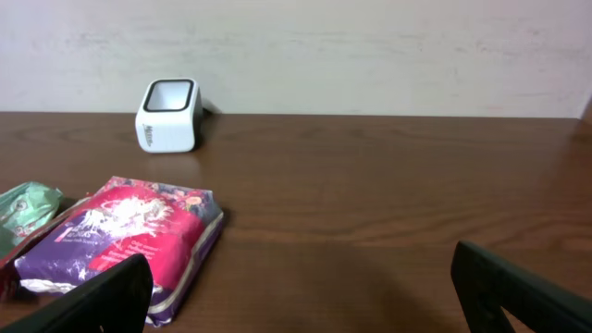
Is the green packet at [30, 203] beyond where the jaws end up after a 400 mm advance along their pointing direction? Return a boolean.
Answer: False
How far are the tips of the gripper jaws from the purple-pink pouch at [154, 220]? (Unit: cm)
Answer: ~20.6 cm.
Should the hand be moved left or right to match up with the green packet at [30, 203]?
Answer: Left.
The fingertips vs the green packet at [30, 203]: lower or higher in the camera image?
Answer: Lower.
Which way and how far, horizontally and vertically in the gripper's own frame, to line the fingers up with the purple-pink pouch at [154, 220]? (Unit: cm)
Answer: Left 12.2 cm, then down 8.1 cm.
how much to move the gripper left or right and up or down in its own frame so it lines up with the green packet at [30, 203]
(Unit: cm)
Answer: Left 27.6 cm, then down 9.4 cm.
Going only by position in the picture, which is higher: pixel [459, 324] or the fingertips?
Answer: The fingertips.
